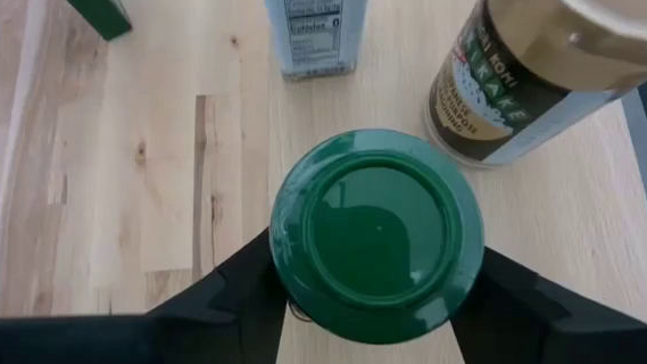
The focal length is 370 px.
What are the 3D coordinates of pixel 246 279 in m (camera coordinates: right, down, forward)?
(-0.015, 0.019, 0.071)

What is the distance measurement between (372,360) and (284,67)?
9.56 inches

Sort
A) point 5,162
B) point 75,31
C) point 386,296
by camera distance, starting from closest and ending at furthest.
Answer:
point 386,296, point 5,162, point 75,31

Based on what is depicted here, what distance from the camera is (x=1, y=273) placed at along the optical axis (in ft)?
1.06

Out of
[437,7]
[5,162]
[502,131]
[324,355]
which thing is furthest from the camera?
[5,162]

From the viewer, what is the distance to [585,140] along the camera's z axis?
0.19 meters

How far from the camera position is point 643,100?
129.3 cm

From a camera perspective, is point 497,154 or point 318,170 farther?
point 497,154

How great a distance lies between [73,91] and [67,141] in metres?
0.05

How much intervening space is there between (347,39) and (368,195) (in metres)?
0.12

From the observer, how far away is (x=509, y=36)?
0.11m

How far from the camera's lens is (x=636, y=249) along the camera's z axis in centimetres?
17.9

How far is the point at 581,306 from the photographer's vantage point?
62 millimetres

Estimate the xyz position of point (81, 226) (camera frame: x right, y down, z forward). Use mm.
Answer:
(-218, 40, 334)

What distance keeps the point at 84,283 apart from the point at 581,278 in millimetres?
365

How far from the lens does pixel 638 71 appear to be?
0.09 m

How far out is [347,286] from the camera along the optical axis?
7.4cm

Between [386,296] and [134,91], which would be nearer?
[386,296]

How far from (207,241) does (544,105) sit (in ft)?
0.94

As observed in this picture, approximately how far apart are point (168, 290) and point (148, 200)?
8.3 centimetres

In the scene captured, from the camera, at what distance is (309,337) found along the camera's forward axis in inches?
12.15

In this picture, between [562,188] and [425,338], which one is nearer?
[562,188]

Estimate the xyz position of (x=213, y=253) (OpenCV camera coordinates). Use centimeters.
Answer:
(-9.7, 6.3, 32.6)
